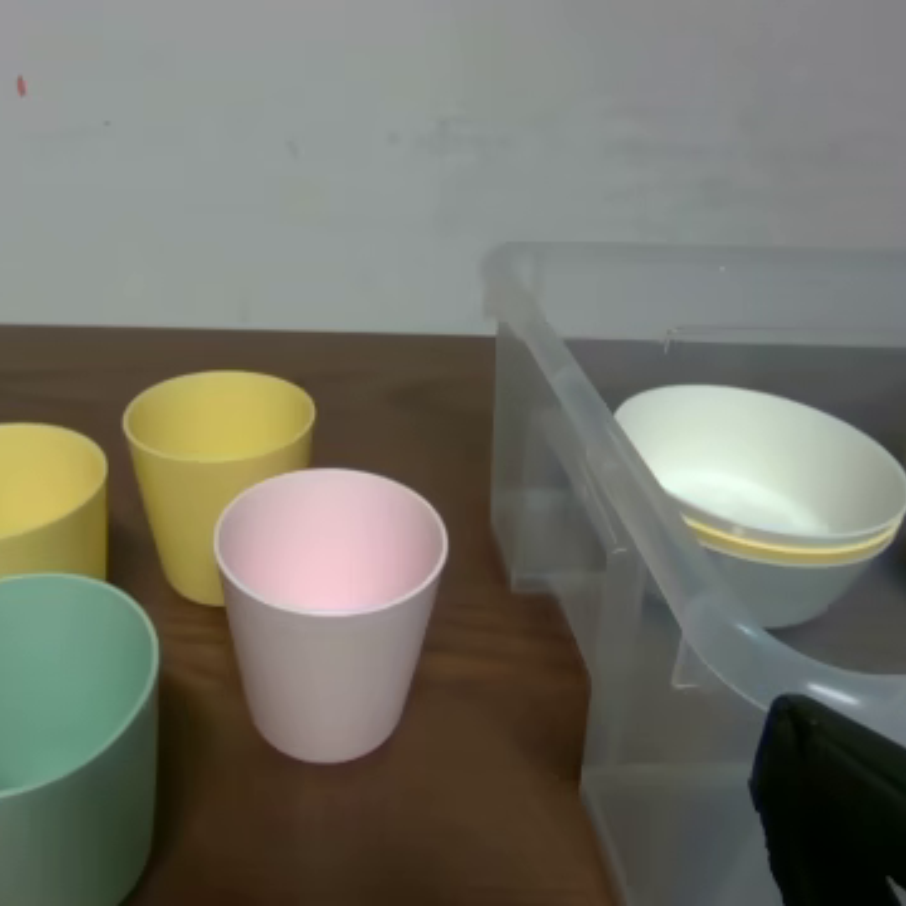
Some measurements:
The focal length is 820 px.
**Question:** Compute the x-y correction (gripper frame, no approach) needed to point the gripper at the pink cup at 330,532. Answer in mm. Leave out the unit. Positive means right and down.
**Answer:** -7, 87

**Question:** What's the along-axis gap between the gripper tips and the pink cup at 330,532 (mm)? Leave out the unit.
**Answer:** 189

